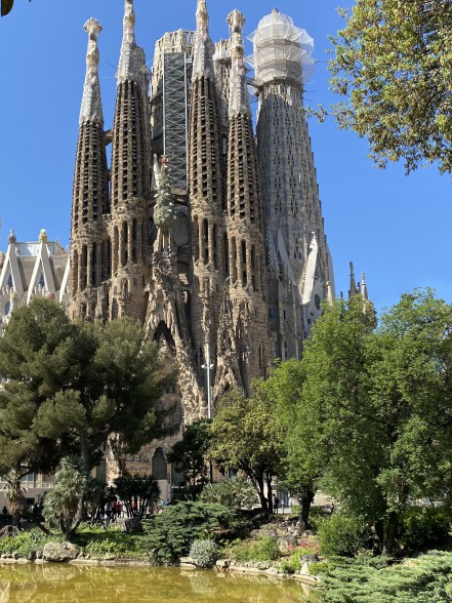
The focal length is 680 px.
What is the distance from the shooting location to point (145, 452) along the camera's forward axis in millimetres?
49365

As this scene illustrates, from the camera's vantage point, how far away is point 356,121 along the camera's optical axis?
12.5 meters

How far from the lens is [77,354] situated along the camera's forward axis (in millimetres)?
28973

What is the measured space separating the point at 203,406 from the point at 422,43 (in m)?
40.3

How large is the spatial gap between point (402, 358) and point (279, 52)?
63966 millimetres

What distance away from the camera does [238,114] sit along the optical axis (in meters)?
59.2

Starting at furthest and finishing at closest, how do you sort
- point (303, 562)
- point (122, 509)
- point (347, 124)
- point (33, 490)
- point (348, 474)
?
point (33, 490)
point (122, 509)
point (303, 562)
point (348, 474)
point (347, 124)

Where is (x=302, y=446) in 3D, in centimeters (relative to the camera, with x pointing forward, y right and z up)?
(1744, 198, -373)

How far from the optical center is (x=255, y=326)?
53660mm

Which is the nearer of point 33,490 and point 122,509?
point 122,509

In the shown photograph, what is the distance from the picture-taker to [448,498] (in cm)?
1581

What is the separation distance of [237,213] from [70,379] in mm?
30234

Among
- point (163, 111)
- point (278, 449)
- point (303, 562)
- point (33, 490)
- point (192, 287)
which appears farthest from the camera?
point (163, 111)

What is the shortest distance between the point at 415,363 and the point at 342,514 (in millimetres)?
4656

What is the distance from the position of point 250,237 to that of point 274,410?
30.9 meters

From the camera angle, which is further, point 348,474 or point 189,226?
point 189,226

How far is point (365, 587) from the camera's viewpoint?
10582 millimetres

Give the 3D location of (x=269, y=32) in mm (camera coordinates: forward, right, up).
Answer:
(73806, 4706, 29471)

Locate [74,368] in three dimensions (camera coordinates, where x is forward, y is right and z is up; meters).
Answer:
(27.95, -6.30, -2.78)

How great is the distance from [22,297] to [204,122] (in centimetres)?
3048

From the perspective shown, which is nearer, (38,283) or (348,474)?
(348,474)

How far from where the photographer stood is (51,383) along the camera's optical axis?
28.0m

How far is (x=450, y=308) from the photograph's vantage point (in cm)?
1692
